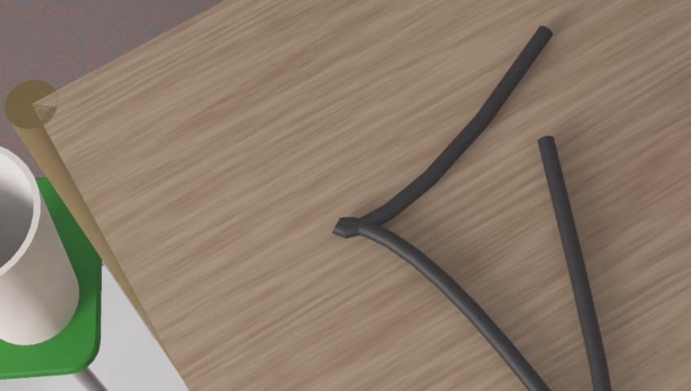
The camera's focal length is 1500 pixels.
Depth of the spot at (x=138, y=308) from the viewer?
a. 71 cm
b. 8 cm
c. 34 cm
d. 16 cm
a. 71 cm
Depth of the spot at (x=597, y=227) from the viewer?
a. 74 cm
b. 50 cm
b. 50 cm
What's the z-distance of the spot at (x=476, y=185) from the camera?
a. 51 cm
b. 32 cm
a. 51 cm
